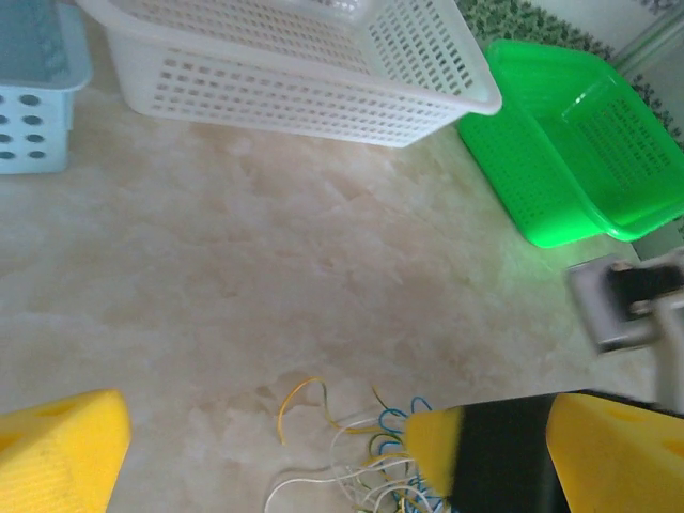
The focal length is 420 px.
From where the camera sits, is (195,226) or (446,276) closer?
(195,226)

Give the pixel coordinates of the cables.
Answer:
(352, 429)

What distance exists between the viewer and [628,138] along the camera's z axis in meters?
0.648

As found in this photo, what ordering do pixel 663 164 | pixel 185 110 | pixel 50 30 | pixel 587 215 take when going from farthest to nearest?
pixel 663 164, pixel 587 215, pixel 185 110, pixel 50 30

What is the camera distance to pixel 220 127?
355 mm

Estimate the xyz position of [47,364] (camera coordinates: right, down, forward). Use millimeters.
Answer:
(-154, 56, 224)

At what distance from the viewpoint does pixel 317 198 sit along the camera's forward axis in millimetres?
369

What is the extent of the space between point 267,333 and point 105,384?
4.02 inches

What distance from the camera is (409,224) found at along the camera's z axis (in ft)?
1.345

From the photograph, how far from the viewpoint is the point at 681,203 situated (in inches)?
20.71

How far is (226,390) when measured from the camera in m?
0.261

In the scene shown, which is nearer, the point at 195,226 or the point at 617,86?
the point at 195,226

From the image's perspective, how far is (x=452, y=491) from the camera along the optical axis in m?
0.151

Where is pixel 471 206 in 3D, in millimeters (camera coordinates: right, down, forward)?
(154, -60, 473)

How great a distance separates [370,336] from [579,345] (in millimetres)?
270

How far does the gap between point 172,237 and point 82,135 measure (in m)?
0.097

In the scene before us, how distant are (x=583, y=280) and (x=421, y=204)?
258mm

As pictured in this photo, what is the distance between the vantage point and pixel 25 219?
25.0 cm
